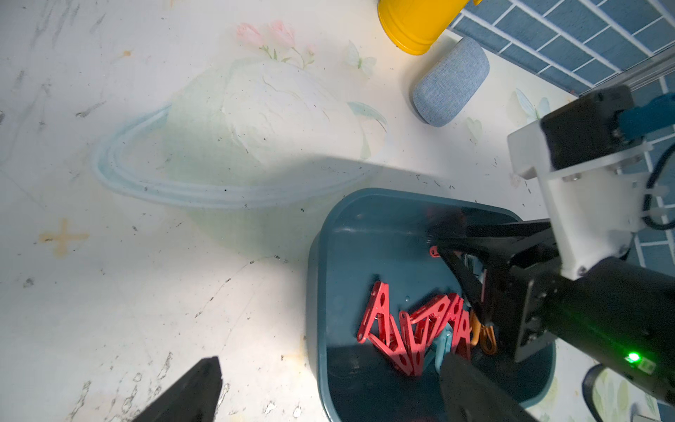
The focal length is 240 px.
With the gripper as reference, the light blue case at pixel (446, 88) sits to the right.
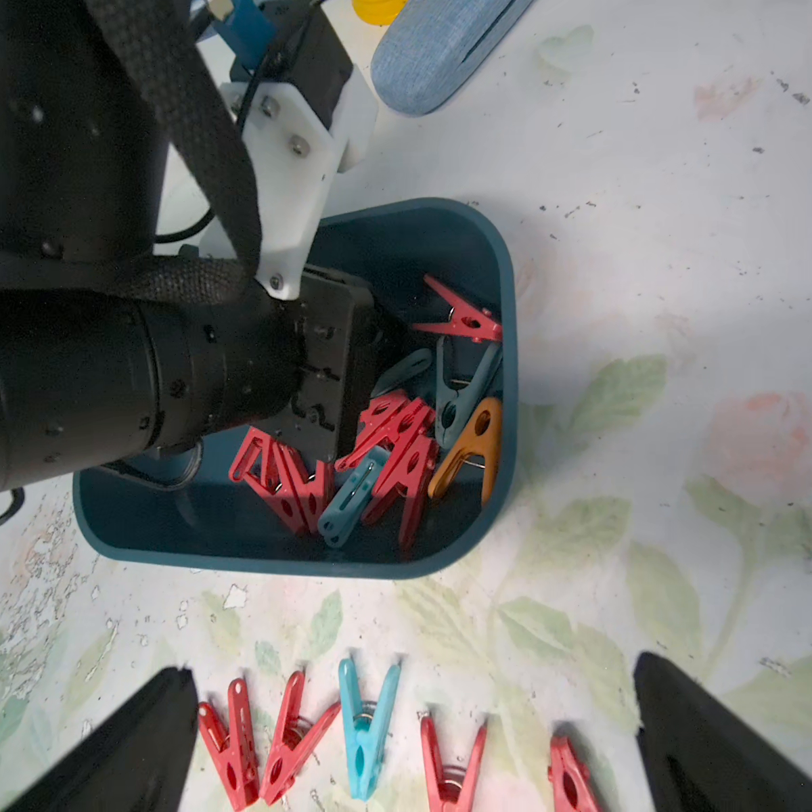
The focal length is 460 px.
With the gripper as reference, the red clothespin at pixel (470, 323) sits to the right.
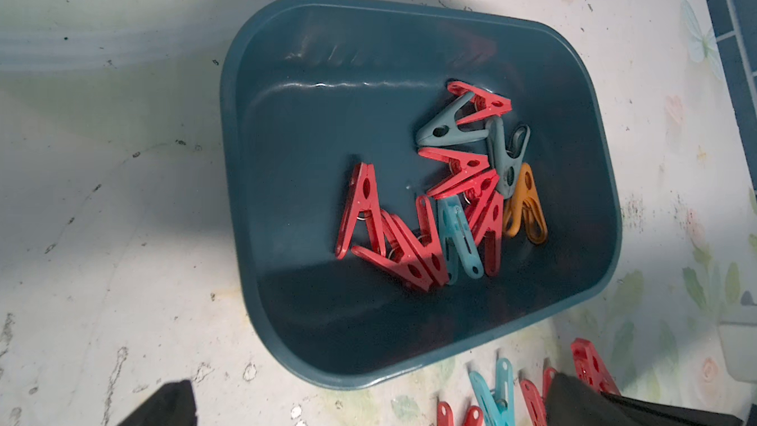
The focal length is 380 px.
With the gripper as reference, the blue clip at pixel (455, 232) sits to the right.
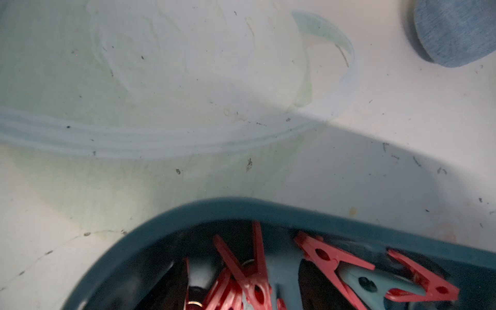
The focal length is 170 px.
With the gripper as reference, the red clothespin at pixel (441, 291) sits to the right.
